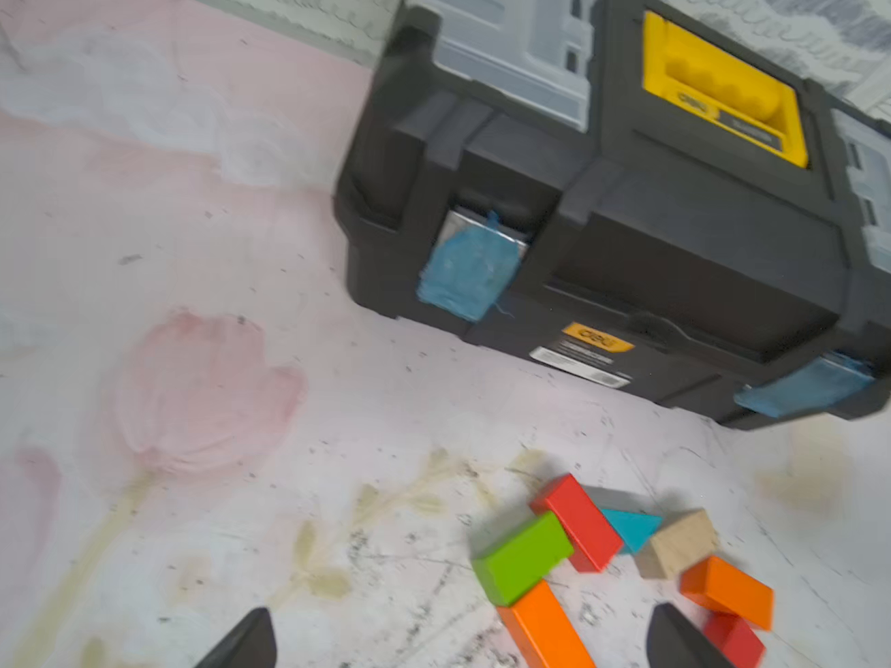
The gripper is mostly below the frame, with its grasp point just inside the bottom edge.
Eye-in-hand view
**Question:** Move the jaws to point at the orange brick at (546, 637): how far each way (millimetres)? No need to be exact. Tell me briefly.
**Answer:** Just 52 millimeters right and 178 millimeters down.

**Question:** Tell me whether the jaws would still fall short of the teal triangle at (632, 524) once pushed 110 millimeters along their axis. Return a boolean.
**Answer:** True

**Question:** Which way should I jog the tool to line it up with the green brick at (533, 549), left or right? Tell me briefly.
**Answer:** From what I can see, right.

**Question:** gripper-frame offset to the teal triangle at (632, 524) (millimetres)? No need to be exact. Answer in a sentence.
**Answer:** Move the gripper 123 millimeters right, 152 millimeters down and 188 millimeters forward.

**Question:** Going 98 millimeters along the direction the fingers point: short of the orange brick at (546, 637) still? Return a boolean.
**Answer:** True

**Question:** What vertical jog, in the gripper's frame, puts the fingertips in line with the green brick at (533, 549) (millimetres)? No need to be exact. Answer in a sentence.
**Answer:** For the arm to point straight at the green brick at (533, 549), its up/down shift in the end effector's frame is 145 millimeters down.

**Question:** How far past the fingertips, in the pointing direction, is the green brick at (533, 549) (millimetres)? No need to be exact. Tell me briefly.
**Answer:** Approximately 159 millimeters.

